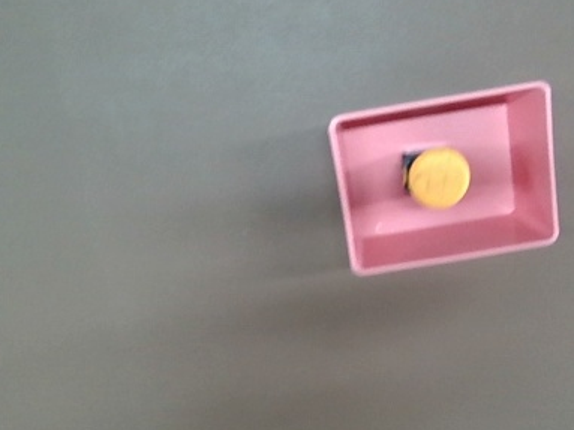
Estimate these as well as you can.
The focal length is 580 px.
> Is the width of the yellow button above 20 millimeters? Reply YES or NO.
YES
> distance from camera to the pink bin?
462 millimeters
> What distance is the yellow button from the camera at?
374 millimeters
